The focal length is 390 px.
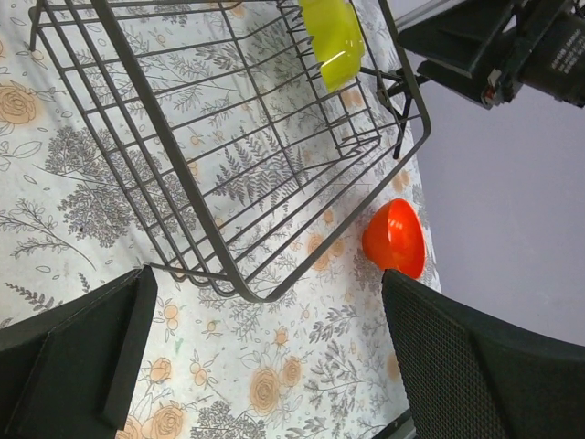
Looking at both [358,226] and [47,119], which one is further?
[358,226]

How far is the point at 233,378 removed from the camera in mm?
342

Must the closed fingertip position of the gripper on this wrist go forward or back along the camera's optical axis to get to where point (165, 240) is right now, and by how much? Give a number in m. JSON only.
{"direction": "forward", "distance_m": 0.169}

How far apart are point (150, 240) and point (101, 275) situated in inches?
1.88

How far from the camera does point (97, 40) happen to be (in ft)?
0.996

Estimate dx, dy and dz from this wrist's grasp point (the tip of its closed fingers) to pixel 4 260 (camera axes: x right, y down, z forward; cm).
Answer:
(-16.5, 0.4, 7.9)

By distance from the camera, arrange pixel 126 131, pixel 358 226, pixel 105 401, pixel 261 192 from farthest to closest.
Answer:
pixel 358 226 → pixel 261 192 → pixel 126 131 → pixel 105 401

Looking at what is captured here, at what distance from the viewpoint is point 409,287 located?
0.122m

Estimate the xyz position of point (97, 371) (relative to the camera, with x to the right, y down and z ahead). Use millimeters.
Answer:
(-50, 39, 97)

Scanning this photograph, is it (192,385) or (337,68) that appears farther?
(337,68)

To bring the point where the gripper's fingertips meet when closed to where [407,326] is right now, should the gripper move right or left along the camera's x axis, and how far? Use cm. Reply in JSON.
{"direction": "right", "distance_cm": 4.5}

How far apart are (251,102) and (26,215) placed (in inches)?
10.28

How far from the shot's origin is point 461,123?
79.1cm

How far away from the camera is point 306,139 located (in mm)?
501

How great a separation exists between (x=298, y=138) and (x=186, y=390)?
1.031 ft

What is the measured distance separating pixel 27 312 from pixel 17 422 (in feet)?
0.661

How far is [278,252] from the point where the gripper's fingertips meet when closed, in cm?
25.5

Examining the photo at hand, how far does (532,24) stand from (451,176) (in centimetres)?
51.1

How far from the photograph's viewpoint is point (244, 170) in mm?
399

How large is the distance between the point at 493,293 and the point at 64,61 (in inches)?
30.59

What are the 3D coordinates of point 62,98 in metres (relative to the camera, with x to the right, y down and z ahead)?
(-0.166, -0.087, 0.273)

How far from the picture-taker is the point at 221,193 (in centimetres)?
37.4

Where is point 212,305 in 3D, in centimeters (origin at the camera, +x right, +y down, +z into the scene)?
(-7.0, 7.6, 34.0)

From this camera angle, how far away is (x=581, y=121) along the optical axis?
0.673 metres

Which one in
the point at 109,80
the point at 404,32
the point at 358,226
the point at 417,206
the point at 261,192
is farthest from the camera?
the point at 417,206

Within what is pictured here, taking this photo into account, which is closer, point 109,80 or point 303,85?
point 109,80

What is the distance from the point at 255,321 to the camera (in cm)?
37.6
